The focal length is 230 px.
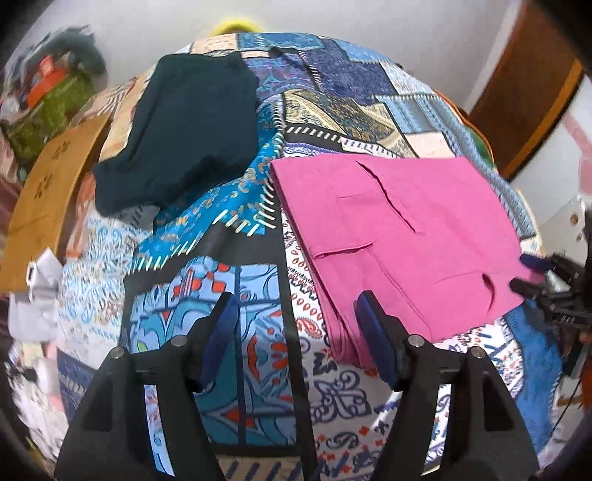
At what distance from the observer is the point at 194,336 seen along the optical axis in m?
0.076

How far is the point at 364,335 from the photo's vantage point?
0.324 ft

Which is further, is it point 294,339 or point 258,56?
point 258,56

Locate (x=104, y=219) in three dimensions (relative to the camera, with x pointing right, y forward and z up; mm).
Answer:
(-274, 236, 27)

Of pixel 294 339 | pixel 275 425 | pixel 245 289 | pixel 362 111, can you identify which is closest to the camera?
pixel 275 425

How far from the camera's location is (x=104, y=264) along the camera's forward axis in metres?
0.213

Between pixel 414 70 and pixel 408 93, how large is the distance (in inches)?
56.85

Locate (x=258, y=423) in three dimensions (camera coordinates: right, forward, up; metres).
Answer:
(-0.019, 0.084, -0.092)

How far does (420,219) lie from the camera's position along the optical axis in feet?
0.631

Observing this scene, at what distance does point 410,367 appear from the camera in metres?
0.062

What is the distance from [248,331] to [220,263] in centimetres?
5.1

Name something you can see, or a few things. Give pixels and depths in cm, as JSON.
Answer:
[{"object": "dark teal folded garment", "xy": [181, 133], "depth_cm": 24.4}]

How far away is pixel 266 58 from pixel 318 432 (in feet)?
2.267

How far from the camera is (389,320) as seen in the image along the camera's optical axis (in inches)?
3.41

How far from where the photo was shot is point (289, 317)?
12.6 cm

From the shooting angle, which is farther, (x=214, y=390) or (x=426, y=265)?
(x=426, y=265)

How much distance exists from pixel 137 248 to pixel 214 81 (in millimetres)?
282

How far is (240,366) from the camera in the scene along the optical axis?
10.5 centimetres
